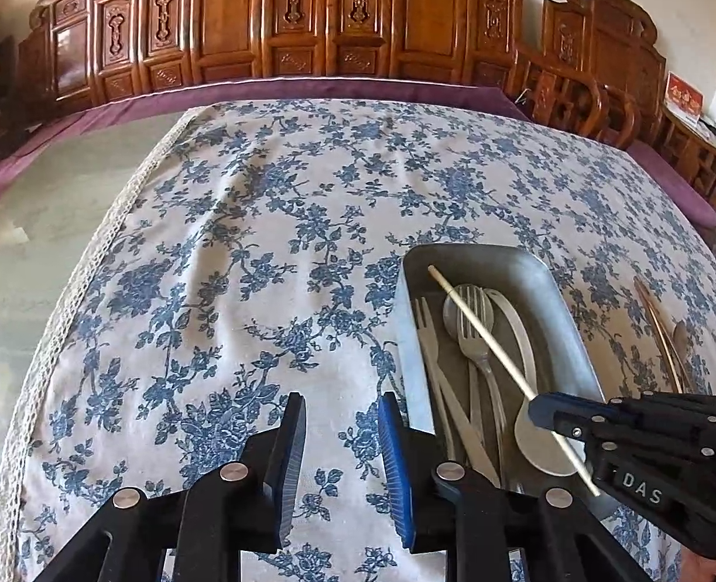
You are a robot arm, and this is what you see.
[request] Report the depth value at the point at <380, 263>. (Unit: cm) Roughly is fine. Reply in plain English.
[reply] The distance from the camera to the point at <380, 263> comes out to 32 centimeters.
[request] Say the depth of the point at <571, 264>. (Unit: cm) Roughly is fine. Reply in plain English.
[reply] Looking through the camera, the point at <571, 264> is about 34 centimeters away.
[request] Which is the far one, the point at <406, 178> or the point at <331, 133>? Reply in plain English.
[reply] Seen from the camera, of the point at <406, 178> and the point at <331, 133> the further one is the point at <331, 133>.
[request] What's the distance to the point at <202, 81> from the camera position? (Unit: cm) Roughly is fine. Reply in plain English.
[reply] The z-distance from the camera to the point at <202, 81> is 106 centimeters.
